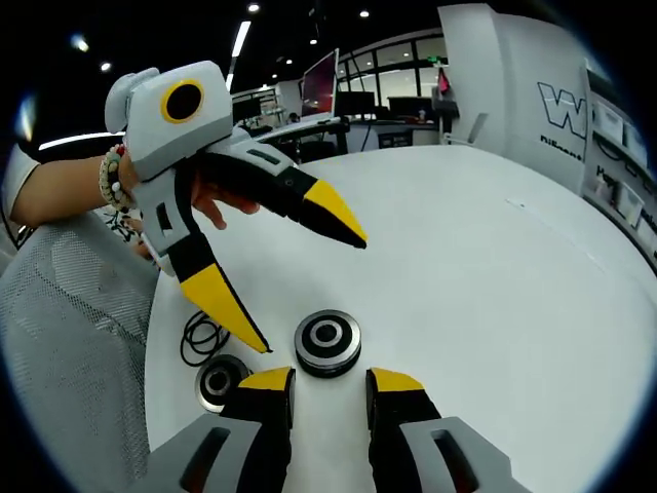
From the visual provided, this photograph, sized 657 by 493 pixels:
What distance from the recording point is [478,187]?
1.147 ft

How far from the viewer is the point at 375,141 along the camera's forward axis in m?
1.755

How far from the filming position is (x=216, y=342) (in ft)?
0.489

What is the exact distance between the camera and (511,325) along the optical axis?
0.126 metres

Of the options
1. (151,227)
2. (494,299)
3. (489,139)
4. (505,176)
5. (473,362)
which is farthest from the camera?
(489,139)

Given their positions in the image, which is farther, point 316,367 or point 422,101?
point 422,101

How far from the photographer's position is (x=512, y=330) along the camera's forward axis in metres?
0.122

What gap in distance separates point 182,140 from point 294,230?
0.189 m

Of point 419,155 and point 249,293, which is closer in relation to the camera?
point 249,293

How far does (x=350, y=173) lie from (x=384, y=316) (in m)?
0.370

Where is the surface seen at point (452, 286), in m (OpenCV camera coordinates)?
(0.107, 0.022, 0.170)

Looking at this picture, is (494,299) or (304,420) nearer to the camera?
(304,420)

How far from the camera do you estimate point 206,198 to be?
0.533ft

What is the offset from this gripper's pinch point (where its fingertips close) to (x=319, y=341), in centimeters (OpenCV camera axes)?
(-1.1, -1.4, -0.1)

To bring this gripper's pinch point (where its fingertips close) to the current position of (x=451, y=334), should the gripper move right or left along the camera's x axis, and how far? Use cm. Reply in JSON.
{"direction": "right", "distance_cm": 8.3}

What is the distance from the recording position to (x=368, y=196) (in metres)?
0.332

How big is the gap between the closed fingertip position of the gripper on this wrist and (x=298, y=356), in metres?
0.026

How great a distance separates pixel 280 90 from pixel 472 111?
4.585m

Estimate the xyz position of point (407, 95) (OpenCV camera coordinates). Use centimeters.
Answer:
(117.4, -257.6, 247.6)

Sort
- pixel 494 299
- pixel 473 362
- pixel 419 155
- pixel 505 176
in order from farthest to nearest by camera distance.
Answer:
pixel 419 155 → pixel 505 176 → pixel 494 299 → pixel 473 362

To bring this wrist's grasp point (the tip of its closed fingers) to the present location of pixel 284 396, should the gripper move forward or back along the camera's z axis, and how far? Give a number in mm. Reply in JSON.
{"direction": "back", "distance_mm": 47}

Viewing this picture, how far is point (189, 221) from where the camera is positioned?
99 mm

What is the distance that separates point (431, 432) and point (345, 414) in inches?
2.87

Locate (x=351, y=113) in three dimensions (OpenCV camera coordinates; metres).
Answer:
(0.235, -1.701, 2.069)

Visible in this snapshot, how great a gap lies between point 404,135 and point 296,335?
7.225 ft

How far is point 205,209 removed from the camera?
0.172m

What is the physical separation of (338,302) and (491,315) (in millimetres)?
130
